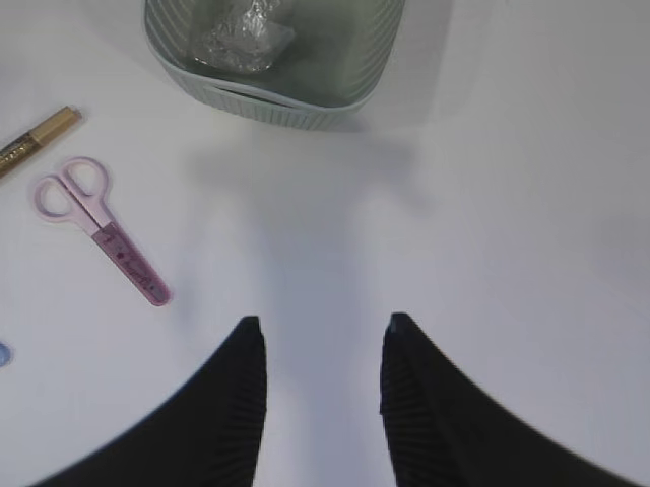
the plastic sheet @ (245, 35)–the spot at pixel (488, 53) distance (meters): 0.203
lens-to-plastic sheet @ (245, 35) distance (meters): 0.357
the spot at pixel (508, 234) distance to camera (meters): 0.405
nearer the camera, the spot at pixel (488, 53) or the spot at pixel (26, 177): spot at pixel (26, 177)
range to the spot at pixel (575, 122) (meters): 0.424
